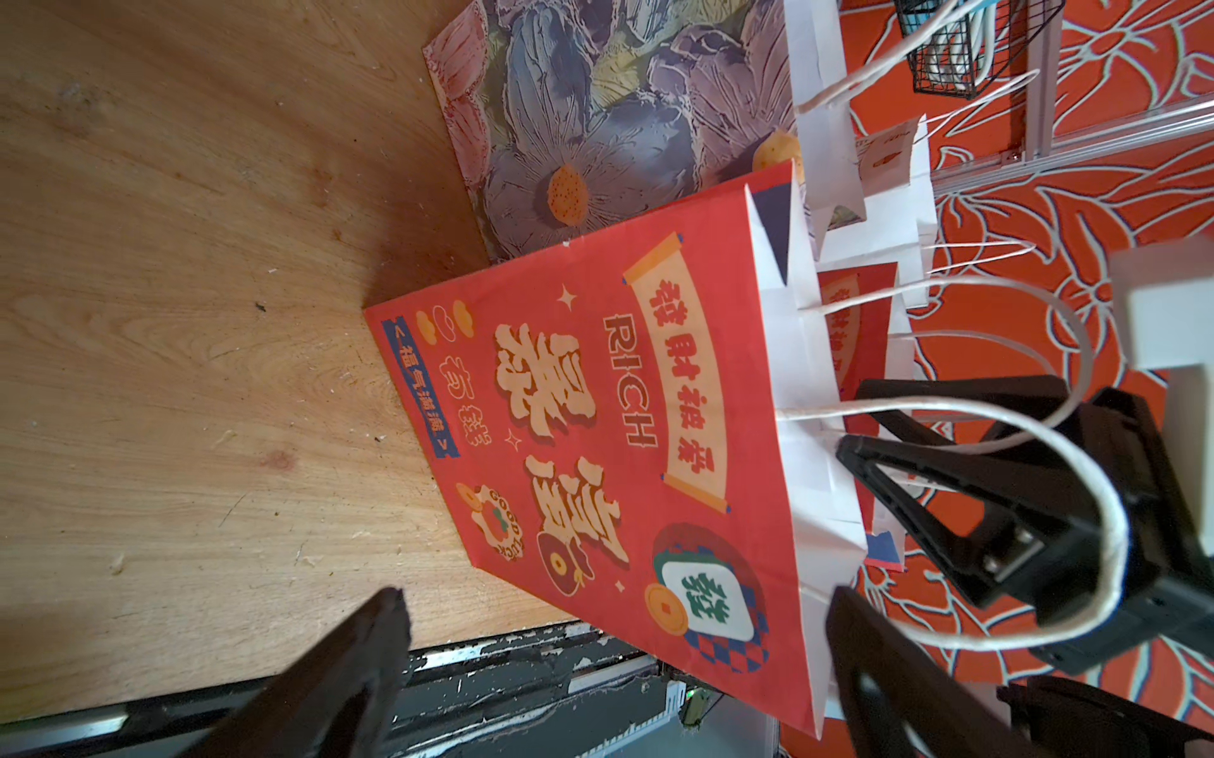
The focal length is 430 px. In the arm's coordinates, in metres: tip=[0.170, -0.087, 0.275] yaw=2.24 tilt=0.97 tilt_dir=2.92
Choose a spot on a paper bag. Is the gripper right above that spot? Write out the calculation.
Paper bag: at (592, 369)
Going straight down, the gripper lands at: (306, 475)
Gap right in the picture ≈ 0.063 m
Gap up in the picture ≈ 0.057 m
Picture right, in the arm's axes = (cos(yaw), sin(yaw)) = (cos(2.24), sin(2.24)) = (-0.620, 0.784)
Picture up, in the arm's axes = (-sin(yaw), cos(yaw)) = (-0.784, -0.620)
Move = gap right × picture right + gap up × picture up = 0.063 × (-0.620, 0.784) + 0.057 × (-0.784, -0.620) = (-0.084, 0.014) m
Goal = tip + move = (0.170, -0.087) + (-0.084, 0.014) = (0.086, -0.073) m
Length of the move = √((-0.084)² + 0.014²) = 0.085 m
Lined up (within 0.02 m)? 0.085 ≥ 0.02, so no
